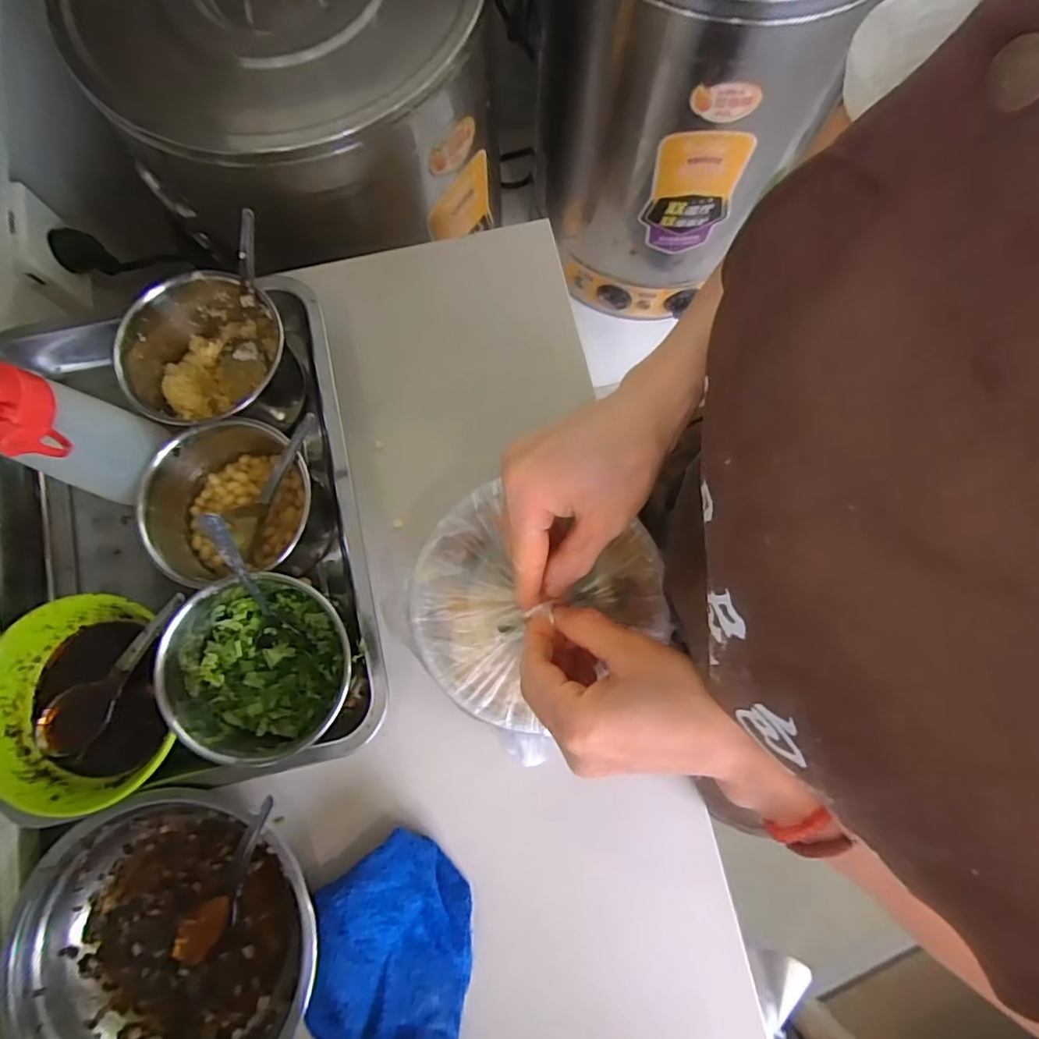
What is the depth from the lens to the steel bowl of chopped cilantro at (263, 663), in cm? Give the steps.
Edges: (153, 672), (351, 671)
Real span across the line of sight ≈ 13.9 cm
Apparent span = √((351 - 153)² + (672 - 671)²) = 198 px
Focal length ≈ 600 px
Depth = focal length × real span / apparent span = 600 × 13.9 / 198 = 42.1 cm
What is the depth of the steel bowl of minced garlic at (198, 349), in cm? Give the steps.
Edges: (113, 345), (284, 345)
Real span across the line of sight ≈ 13.4 cm
Apparent span = 284 - 113 = 171 px
Depth = focal length × real span / apparent span = 600 × 13.4 / 171 = 47.0 cm
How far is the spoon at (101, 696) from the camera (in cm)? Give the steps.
Edges: (184, 597), (40, 750)
Real span across the line of sight ≈ 15.3 cm
Apparent span = √((184 - 40)² + (750 - 597)²) = 210 px
Depth = focal length × real span / apparent span = 600 × 15.3 / 210 = 43.7 cm
